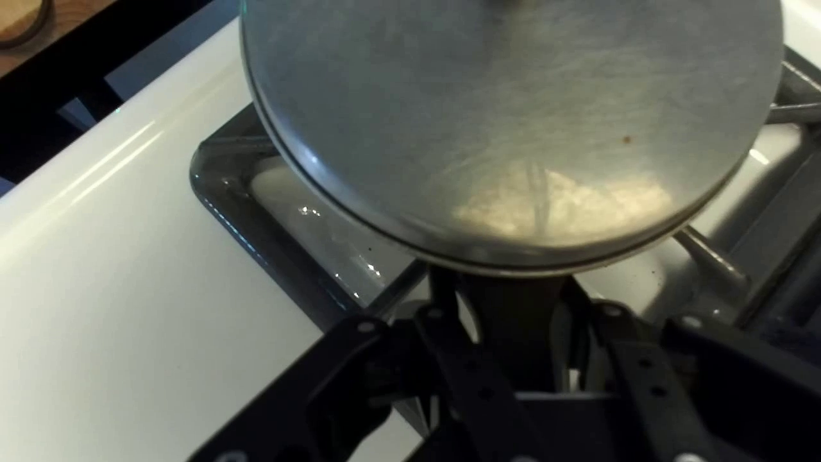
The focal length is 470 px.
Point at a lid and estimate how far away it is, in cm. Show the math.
Location: (523, 130)
Edge pixels: (272, 137), (753, 137)
Apparent span = 753 - 272 = 481 px
Physical span ≈ 12.2 cm
Distance = focal length · physical span / apparent span = 470 · 12.2 / 481 = 11.9 cm
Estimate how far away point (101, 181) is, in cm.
22.3
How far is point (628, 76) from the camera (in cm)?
11.7
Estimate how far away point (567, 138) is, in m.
0.115
